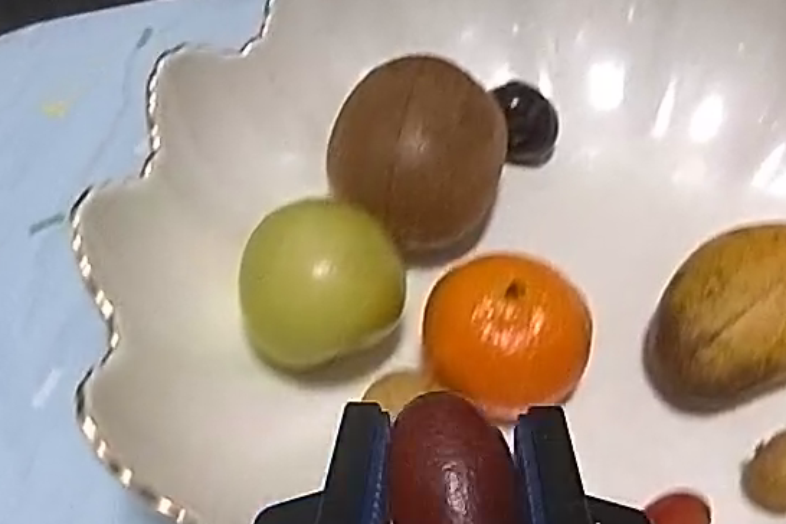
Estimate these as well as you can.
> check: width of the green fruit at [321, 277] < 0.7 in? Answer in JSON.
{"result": false}
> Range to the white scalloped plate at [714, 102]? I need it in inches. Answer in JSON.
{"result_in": 12.4}
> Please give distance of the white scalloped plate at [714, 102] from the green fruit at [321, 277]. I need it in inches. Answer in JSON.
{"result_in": 6.5}
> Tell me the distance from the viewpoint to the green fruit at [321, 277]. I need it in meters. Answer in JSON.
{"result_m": 0.231}
